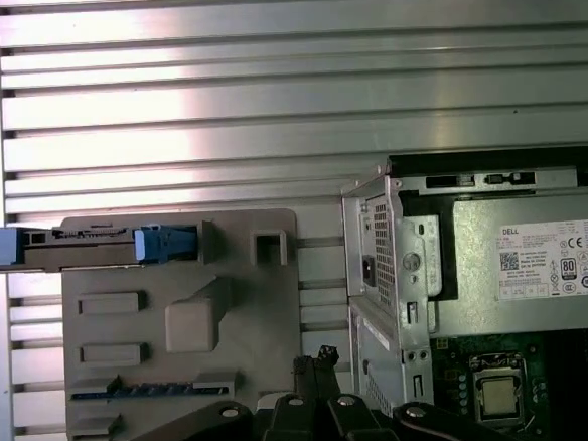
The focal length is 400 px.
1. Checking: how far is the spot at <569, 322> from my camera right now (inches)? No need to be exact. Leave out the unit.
9
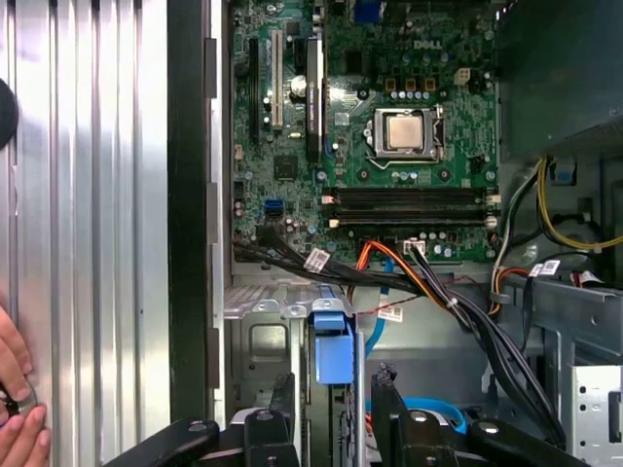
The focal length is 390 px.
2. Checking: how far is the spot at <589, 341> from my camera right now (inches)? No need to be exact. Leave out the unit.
9
